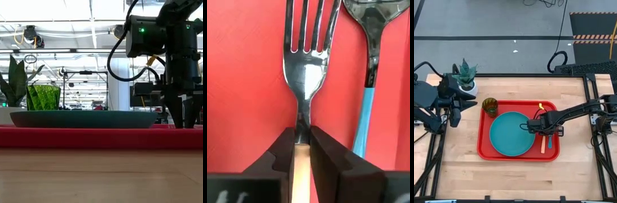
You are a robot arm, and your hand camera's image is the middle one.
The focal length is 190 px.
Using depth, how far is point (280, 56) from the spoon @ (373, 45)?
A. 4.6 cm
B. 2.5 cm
A
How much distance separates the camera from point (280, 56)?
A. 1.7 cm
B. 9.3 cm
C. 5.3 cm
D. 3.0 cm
B
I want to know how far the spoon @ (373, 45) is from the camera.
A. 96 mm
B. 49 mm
A
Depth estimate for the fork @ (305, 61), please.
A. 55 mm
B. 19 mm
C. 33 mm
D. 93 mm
D
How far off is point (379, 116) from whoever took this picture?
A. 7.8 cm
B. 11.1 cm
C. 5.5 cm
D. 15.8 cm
B
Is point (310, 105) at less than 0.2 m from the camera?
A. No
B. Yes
B
